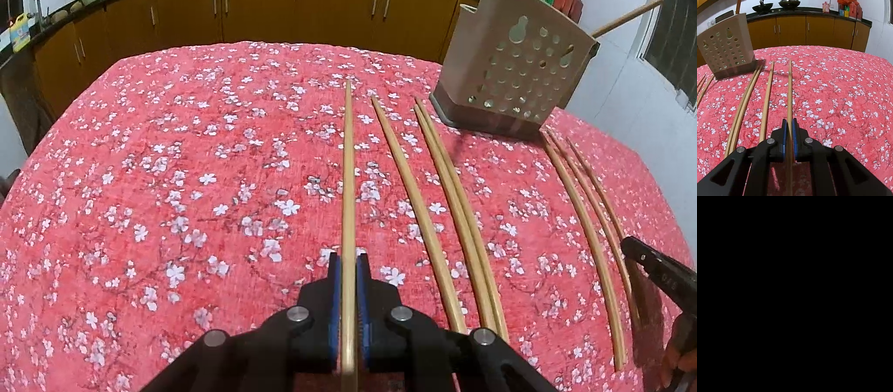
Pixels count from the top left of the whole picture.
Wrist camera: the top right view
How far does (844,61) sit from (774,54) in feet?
0.70

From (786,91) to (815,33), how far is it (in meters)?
1.33

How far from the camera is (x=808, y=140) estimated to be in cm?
7.9

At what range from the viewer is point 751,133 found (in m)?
0.12

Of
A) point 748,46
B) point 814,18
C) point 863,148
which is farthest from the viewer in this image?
point 814,18

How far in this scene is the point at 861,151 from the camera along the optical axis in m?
0.10

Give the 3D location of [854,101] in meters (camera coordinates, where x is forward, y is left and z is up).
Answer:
(0.152, -0.106, -0.007)

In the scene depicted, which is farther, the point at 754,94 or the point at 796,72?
the point at 796,72

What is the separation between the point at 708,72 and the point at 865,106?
0.47 meters

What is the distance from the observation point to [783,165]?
0.10 meters

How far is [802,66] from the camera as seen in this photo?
0.733 feet

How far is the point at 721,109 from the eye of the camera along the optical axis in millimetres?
144

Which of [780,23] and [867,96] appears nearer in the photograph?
[867,96]

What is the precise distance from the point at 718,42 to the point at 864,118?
318mm

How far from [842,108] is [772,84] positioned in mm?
132

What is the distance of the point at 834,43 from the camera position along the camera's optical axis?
1.24 metres

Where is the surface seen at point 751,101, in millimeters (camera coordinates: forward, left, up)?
(157, 76, -6)

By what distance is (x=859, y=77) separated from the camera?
20.2 cm

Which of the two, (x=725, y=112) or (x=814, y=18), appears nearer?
(x=725, y=112)

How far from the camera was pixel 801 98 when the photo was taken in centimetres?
16.0

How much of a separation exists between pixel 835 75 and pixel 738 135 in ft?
0.72

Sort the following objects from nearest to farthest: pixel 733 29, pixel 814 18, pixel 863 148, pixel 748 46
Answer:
pixel 863 148 → pixel 733 29 → pixel 748 46 → pixel 814 18

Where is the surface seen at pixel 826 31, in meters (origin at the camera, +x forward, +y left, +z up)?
(1.092, -0.465, 0.932)
